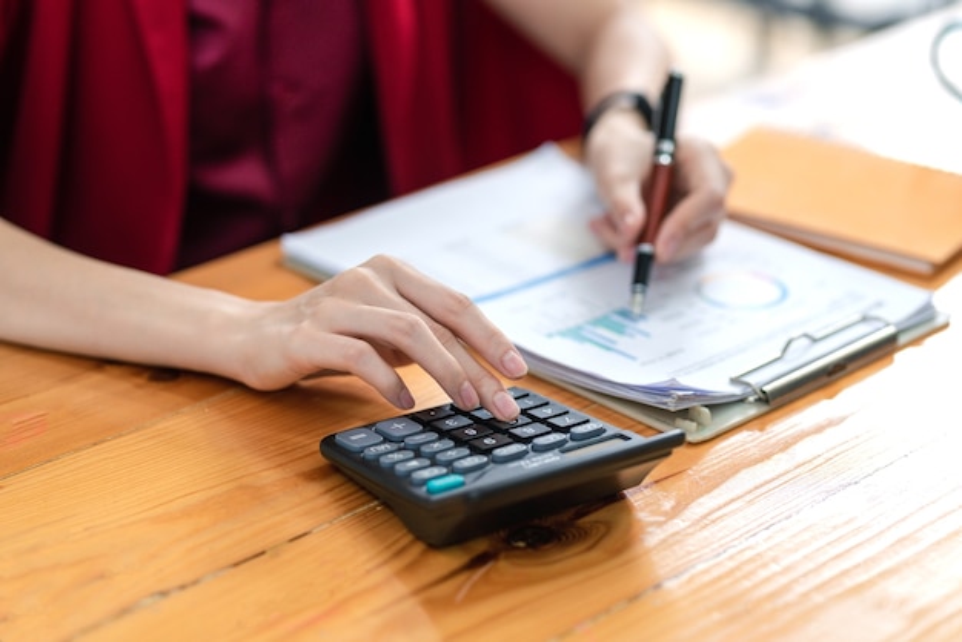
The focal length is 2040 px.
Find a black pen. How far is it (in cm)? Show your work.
Position in the image: (656, 191)
Endpoints: (635, 314), (675, 74)
Apparent size = √((675 - 635)² + (314 - 74)²) = 243 px
True size ≈ 12.9 cm
Depth = focal length · true size / apparent size = 2040 · 12.9 / 243 = 108.3 cm
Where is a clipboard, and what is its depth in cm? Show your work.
Position in the image: (590, 298)
Endpoints: (281, 238), (932, 330)
Apparent size = √((932 - 281)² + (330 - 238)²) = 657 px
True size ≈ 32.9 cm
Depth = focal length · true size / apparent size = 2040 · 32.9 / 657 = 102.2 cm
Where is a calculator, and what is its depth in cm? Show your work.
Position in the image: (492, 464)
Endpoints: (326, 458), (683, 443)
Apparent size = √((683 - 326)² + (458 - 443)²) = 357 px
True size ≈ 14.8 cm
Depth = focal length · true size / apparent size = 2040 · 14.8 / 357 = 84.6 cm
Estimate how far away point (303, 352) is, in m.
0.917
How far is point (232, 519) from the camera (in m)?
0.855
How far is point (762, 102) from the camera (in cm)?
131.9
